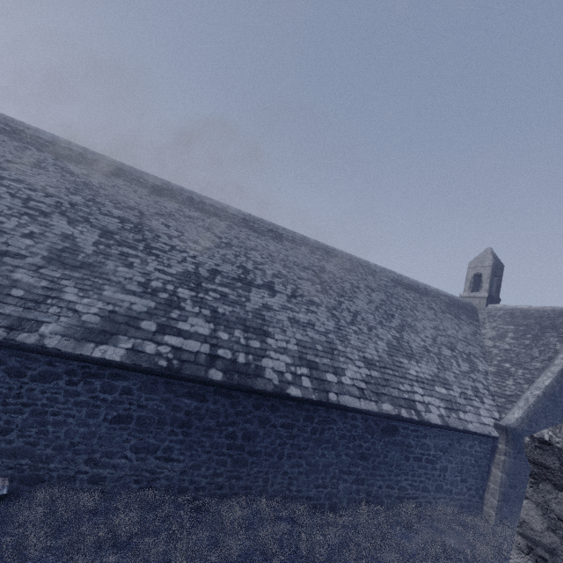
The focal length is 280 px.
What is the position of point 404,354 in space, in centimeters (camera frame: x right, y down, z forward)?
(459, 271, 1052)

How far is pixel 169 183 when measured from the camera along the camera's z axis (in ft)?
40.6

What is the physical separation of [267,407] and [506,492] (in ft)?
28.8

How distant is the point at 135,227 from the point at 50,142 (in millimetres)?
5545

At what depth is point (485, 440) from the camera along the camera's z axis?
31.1 ft

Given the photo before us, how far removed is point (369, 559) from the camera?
5.88 meters

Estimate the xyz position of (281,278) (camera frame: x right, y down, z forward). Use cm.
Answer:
(2, -12, 1078)

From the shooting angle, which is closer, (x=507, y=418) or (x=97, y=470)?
(x=97, y=470)

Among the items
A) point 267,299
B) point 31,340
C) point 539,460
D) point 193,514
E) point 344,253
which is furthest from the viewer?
point 344,253

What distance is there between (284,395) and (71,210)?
8.28 m

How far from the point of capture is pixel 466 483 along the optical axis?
29.9ft

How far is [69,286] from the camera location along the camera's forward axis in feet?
21.3

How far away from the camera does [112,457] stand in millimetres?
5750

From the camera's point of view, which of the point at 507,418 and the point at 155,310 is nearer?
the point at 155,310

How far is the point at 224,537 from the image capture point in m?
5.46

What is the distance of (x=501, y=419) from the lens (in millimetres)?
10125

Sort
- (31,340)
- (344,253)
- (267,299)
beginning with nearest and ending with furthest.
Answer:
(31,340), (267,299), (344,253)

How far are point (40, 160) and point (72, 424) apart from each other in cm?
923

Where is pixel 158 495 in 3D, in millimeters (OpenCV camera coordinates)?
(-2614, 4563, 5996)

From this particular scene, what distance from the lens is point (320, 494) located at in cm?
732

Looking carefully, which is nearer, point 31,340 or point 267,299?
point 31,340

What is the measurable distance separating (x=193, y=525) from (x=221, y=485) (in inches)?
33.9

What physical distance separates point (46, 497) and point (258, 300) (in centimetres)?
625
